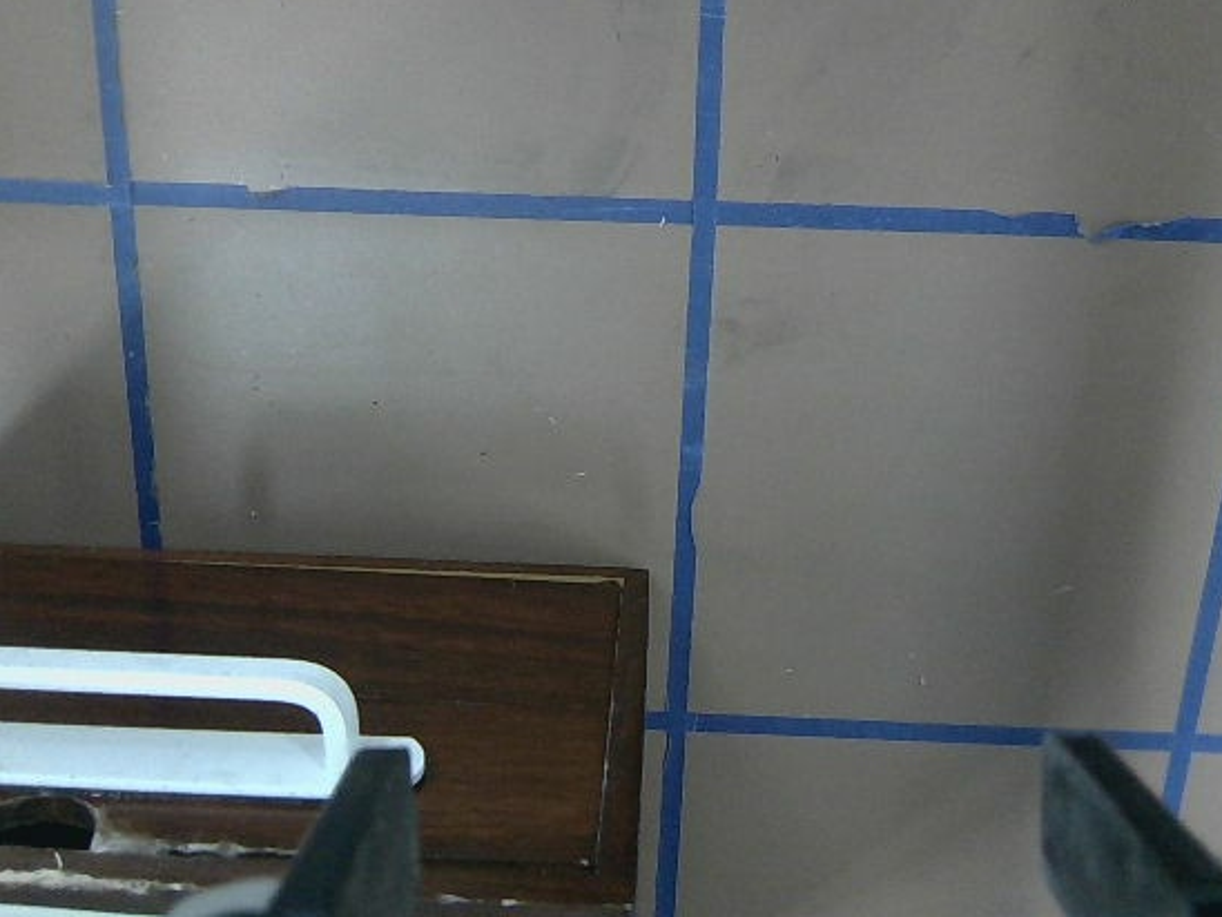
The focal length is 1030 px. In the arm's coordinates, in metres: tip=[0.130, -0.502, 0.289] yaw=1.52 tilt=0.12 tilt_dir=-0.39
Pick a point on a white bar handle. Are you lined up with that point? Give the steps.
White bar handle: at (54, 755)
Going straight down, the gripper lands at: (699, 379)
Error right in the image: about -0.197 m
Error up in the image: about -0.082 m
Image right, in the arm's axes = (cos(yaw), sin(yaw)) = (cos(1.52), sin(1.52)) = (0.051, 0.999)
Image up, in the arm's axes = (-sin(yaw), cos(yaw)) = (-0.999, 0.051)
Move = error right * image right + error up * image up = -0.197 * (0.051, 0.999) + (-0.082) * (-0.999, 0.051) = (0.072, -0.201) m
New position = tip + move = (0.130, -0.502) + (0.072, -0.201) = (0.202, -0.703) m
Length of the move = sqrt(0.072^2 + (-0.201)^2) = 0.214 m
Lined up (within 0.02 m)? 0.214 >= 0.02, so no
